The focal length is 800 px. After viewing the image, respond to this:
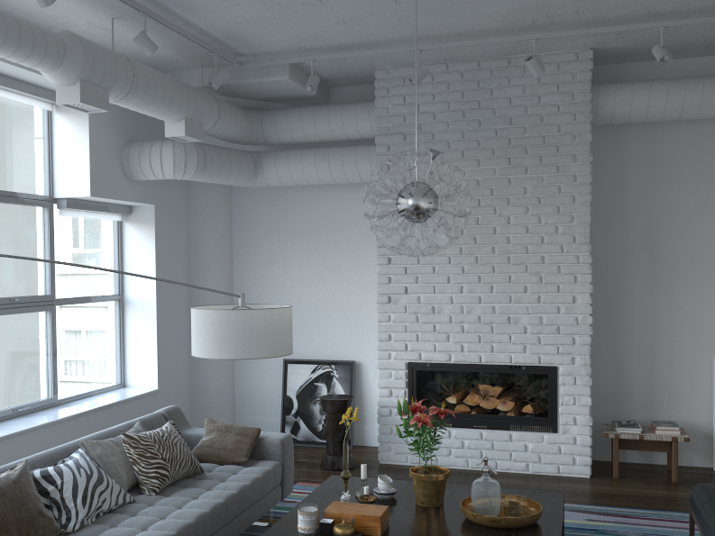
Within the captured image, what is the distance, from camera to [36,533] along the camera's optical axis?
3460mm

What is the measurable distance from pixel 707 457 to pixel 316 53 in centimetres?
439

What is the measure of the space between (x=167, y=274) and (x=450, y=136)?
268cm

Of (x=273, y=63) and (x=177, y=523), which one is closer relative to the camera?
(x=177, y=523)

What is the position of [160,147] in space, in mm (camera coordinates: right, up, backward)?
(-1535, 938, -6173)

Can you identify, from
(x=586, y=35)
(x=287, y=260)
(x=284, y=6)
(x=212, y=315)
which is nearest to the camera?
(x=212, y=315)

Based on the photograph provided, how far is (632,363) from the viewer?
6.57m

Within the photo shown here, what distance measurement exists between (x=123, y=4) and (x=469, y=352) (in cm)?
356

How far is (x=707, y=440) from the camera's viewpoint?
6428mm

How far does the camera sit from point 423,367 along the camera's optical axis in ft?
21.1

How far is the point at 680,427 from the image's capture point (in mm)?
6479

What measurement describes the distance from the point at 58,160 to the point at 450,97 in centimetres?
304

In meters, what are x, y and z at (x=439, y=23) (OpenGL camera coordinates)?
(0.54, 1.62, -5.38)

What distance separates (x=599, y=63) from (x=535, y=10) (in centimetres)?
164

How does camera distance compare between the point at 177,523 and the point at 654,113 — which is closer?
the point at 177,523

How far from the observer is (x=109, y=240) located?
40315 mm

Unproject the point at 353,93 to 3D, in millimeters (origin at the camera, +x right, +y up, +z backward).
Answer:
(-35, 1554, -7169)

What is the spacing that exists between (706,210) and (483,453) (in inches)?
102

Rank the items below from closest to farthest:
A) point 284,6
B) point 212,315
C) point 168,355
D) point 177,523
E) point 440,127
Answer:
point 212,315 → point 177,523 → point 284,6 → point 440,127 → point 168,355

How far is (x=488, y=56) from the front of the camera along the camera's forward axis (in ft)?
20.5

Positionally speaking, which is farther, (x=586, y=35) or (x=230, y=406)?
(x=230, y=406)

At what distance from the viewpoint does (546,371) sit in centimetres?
618

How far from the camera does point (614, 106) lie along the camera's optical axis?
6145 mm
